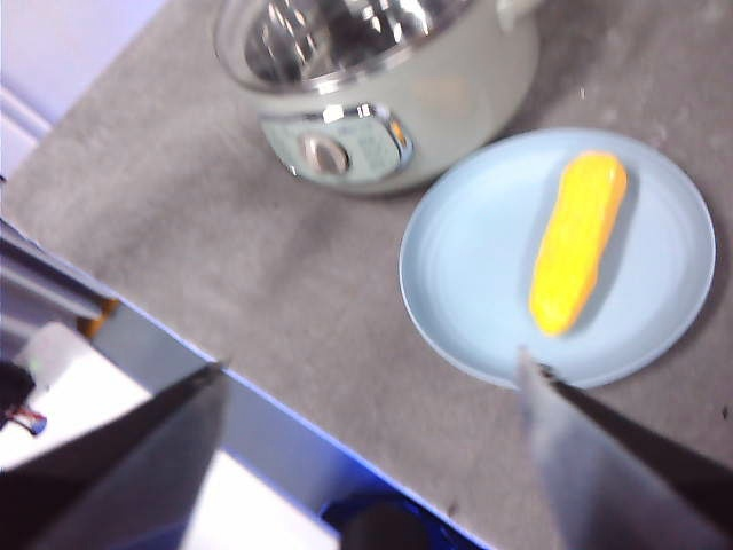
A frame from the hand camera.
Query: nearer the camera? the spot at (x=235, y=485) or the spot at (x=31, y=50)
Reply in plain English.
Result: The spot at (x=235, y=485), by the look of it.
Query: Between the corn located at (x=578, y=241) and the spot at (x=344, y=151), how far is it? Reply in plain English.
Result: Looks like 17.2cm.
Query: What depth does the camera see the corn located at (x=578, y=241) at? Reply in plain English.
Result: Estimated at 32.5cm.
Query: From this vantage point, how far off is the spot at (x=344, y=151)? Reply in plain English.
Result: The spot at (x=344, y=151) sits about 37.3cm away.
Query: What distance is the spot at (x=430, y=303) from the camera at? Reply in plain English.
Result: It's roughly 37.1cm from the lens.
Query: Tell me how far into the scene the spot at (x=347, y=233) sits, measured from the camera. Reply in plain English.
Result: Somewhere near 45.0cm.
